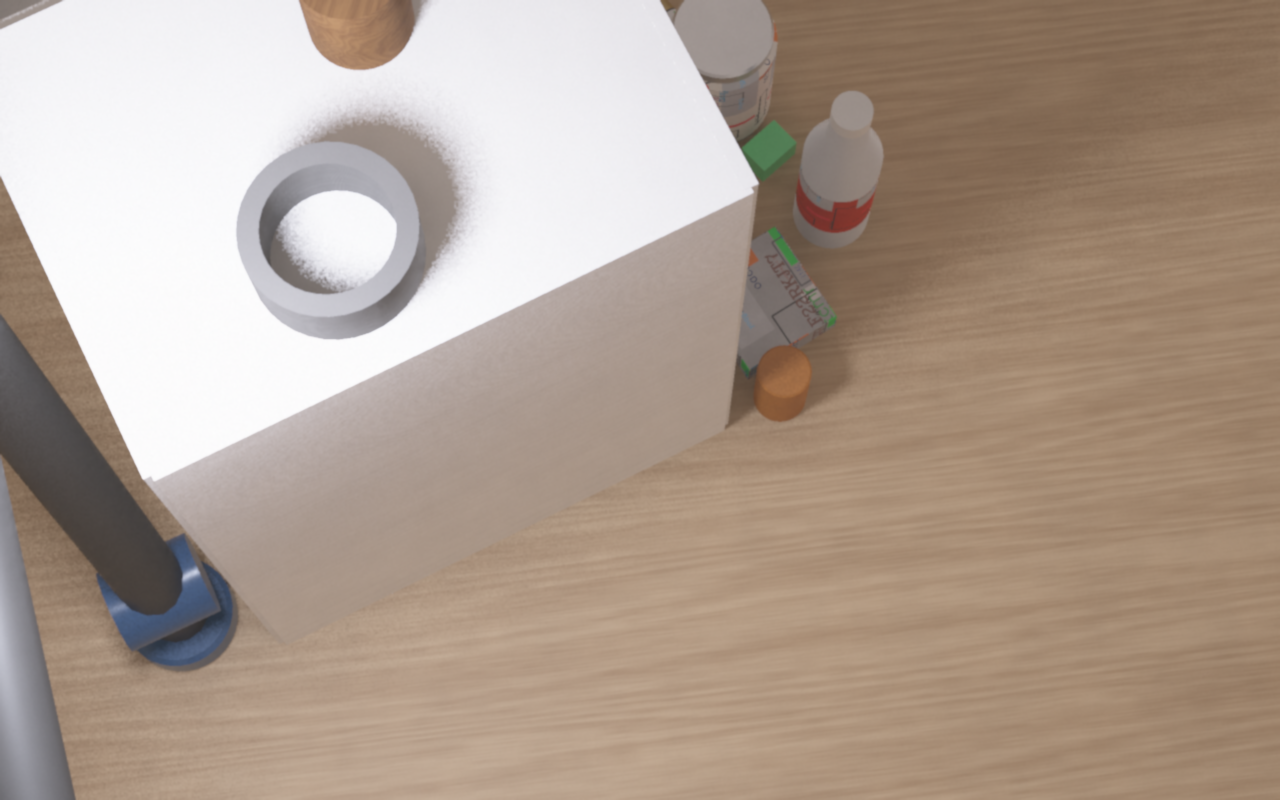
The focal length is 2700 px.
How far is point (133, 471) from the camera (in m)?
2.094
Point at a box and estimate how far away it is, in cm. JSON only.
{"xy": [778, 303], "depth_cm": 209.6}
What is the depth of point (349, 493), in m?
1.731
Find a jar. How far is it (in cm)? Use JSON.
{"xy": [732, 56], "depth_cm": 202.1}
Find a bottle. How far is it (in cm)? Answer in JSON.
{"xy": [838, 174], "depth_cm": 198.7}
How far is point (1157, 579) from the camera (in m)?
2.072
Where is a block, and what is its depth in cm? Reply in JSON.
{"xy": [769, 150], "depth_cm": 213.0}
